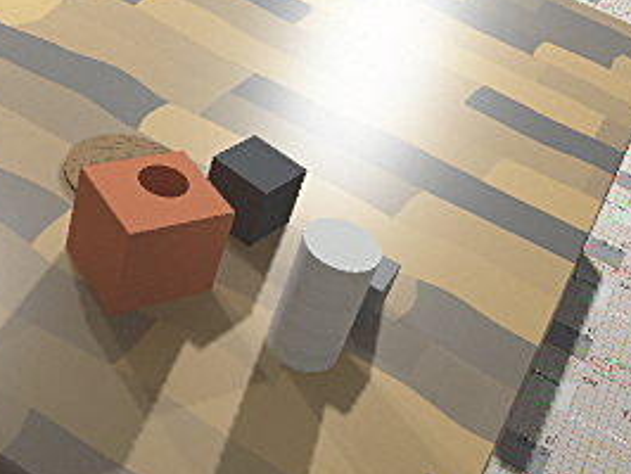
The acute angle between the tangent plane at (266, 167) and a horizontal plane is 0°.
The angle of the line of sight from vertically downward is 53°.
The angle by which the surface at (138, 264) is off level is 90°.
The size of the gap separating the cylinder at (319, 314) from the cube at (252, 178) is 0.066 m.
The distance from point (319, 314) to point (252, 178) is 0.125 m.
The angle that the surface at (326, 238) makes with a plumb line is 90°.
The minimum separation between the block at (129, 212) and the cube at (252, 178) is 0.034 m.
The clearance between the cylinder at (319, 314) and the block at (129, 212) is 0.044 m.
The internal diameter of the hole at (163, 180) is 0.032 m.
